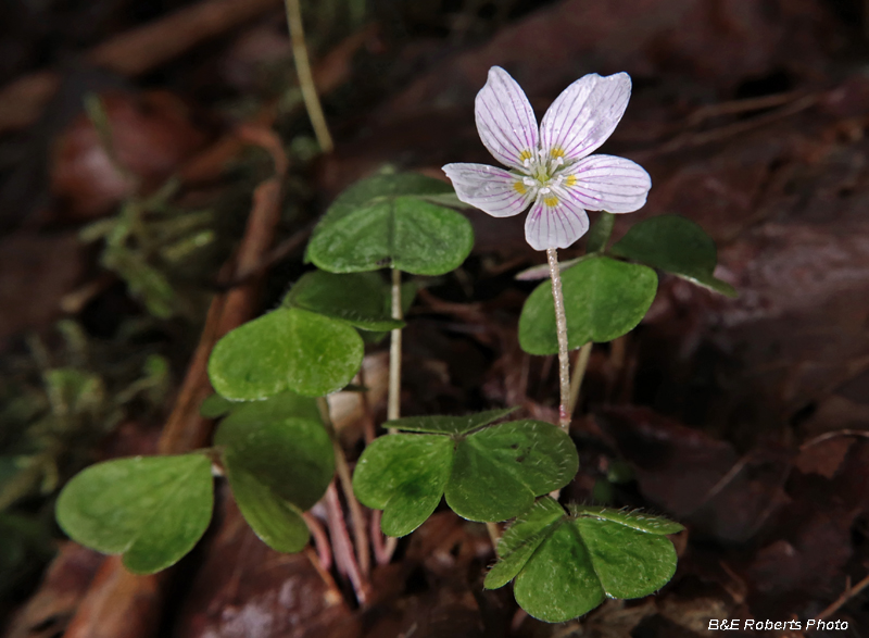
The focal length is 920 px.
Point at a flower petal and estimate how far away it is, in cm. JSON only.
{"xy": [505, 120], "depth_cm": 10.3}
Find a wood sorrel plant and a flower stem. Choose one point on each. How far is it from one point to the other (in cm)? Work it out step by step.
Wood sorrel plant: pixel (427, 448), depth ≈ 10.1 cm
Flower stem: pixel (562, 337), depth ≈ 9.9 cm
Gap in the image plane ≈ 1.9 cm
Depth gap = 10.1 − 9.9 = 0.2 cm
Distance = √(gap in the image plane² + depth gap²) = √(1.9² + 0.2²) = 1.9 cm
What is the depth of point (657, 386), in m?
0.14
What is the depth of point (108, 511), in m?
0.12
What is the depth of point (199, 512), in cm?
10.9
